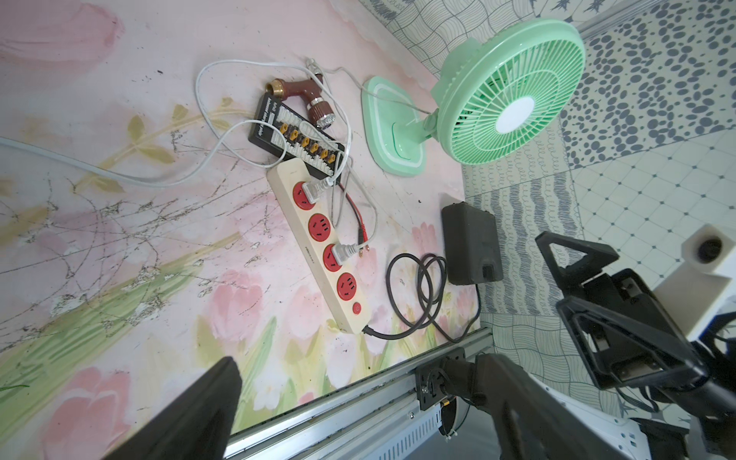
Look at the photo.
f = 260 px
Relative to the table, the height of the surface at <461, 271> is 0.038 m.
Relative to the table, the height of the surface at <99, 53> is 0.000 m.
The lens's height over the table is 0.319 m.
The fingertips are 0.245 m off the table.
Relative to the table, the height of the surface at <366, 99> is 0.015 m.
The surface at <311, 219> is 0.031 m above the table.
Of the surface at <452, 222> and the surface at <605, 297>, the surface at <605, 297> is higher.
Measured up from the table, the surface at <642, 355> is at 0.318 m.
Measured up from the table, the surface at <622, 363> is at 0.305 m.
